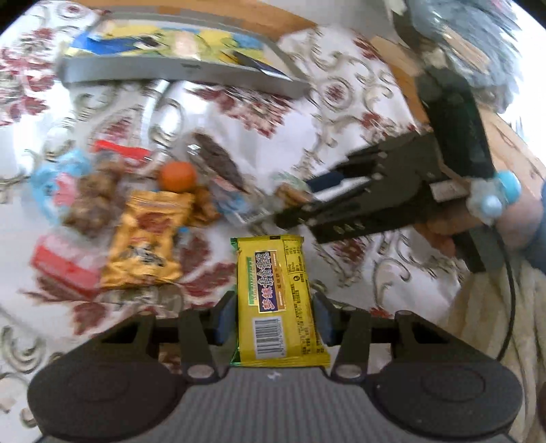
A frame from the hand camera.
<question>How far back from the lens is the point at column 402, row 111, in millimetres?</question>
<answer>341 millimetres</answer>
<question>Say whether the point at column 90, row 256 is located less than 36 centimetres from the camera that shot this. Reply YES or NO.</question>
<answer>YES</answer>
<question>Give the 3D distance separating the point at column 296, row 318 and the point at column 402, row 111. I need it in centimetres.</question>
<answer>37.7 centimetres</answer>
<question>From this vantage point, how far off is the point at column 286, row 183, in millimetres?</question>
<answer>230 millimetres</answer>
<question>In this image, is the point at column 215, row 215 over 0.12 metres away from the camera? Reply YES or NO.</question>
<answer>YES</answer>
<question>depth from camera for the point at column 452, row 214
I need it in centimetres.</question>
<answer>14.6 centimetres</answer>
